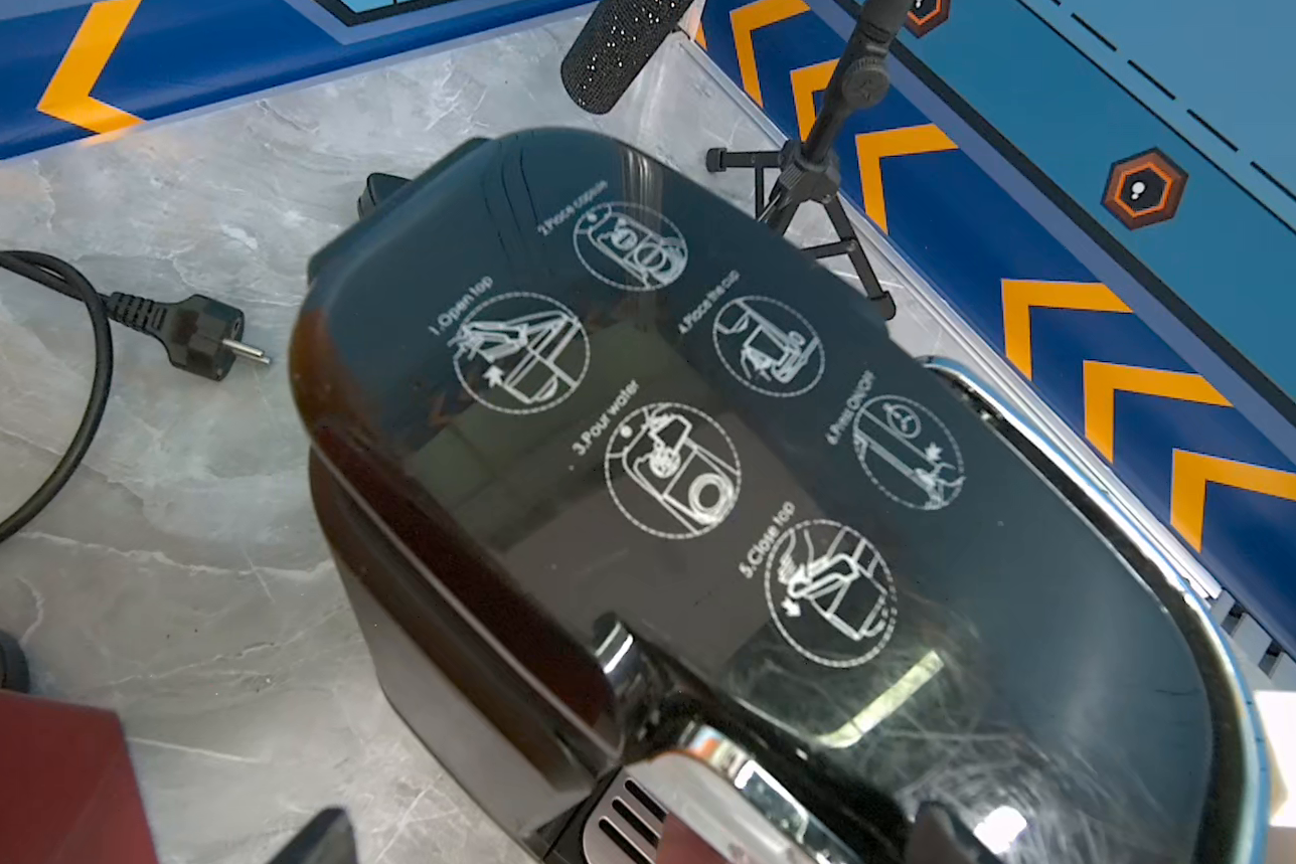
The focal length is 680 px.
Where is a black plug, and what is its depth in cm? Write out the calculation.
Location: (196, 329)
Opposite edges: (174, 365), (201, 296)
Apparent span = √((201 - 174)² + (365 - 296)²) = 74 px
True span ≈ 3.5 cm
Distance = focal length · true span / apparent span = 680 · 3.5 / 74 = 32.2 cm
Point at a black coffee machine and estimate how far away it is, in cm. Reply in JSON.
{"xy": [733, 572], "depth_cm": 11.4}
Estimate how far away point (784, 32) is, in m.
0.59
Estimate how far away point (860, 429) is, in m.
0.14
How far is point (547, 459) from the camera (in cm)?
11.9
